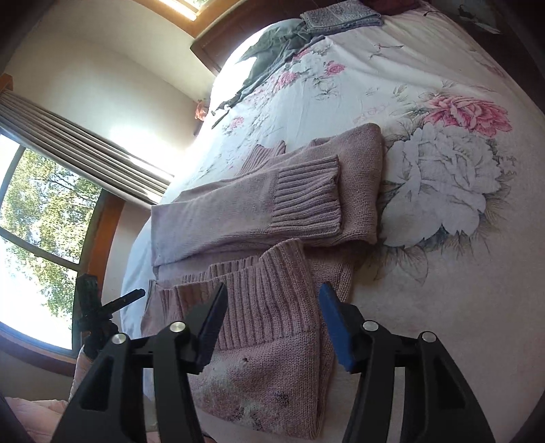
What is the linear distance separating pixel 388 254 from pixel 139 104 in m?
2.091

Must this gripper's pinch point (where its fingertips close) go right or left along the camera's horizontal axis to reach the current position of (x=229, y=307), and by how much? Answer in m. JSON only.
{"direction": "left", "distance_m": 0.044}

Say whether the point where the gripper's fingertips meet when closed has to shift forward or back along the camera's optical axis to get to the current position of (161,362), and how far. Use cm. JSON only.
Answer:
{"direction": "back", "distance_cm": 7.4}

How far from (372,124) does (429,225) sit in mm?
139

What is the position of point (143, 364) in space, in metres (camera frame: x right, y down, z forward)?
(-0.053, 0.055, 0.061)

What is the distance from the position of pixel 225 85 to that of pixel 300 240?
4.040 feet

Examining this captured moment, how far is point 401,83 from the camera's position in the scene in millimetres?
280

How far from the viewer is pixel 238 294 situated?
0.643 feet

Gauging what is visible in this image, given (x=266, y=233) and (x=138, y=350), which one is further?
(x=266, y=233)

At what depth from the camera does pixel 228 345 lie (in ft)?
0.579

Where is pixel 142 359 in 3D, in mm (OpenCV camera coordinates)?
(-52, 51, 60)

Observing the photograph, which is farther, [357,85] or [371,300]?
[357,85]

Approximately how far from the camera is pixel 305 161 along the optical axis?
0.240 metres

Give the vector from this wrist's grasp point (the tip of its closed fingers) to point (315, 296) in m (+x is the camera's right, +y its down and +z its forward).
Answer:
(0.034, 0.017, 0.035)

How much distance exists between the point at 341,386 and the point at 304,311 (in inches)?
2.99

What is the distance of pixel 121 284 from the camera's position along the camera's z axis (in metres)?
1.192

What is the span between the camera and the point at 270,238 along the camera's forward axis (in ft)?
0.687

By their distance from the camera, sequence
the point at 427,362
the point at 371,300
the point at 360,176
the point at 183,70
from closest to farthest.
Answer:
1. the point at 427,362
2. the point at 371,300
3. the point at 360,176
4. the point at 183,70

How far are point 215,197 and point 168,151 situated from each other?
1.662 meters

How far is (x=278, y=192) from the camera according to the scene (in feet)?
0.777

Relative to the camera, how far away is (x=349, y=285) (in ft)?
0.535

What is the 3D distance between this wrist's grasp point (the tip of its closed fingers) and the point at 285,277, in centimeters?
4.9

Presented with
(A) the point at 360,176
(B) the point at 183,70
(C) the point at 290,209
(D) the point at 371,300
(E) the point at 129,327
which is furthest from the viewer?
(B) the point at 183,70

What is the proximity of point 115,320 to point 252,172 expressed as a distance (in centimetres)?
145.6

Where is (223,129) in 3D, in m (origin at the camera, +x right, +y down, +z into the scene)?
(-0.245, -0.512, 0.940)

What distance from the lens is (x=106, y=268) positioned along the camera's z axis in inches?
44.41

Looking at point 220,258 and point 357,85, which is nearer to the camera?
point 220,258
